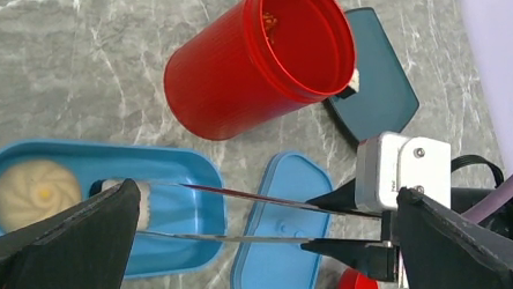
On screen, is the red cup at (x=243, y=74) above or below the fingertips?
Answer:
Above
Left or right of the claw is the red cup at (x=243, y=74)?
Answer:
Left
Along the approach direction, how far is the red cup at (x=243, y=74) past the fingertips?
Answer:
7.3 inches
